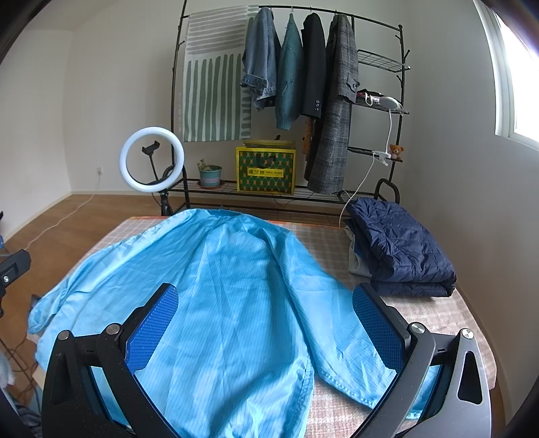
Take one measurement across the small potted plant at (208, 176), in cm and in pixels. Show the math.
Real span ≈ 14.9 cm
Edge pixels: (208, 187), (209, 164)
Span in the image = √((209 − 208)² + (187 − 164)²) = 23 px
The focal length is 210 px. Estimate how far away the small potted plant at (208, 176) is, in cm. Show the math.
Distance = focal length × real span / span in the image = 210 × 14.9 / 23 = 136.0 cm
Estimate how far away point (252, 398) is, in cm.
21.1
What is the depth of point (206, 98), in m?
1.053
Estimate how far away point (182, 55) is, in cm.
99.5
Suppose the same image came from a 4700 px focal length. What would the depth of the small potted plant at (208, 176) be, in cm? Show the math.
Distance = focal length × real span / span in the image = 4700 × 14.9 / 23 = 3044.8 cm
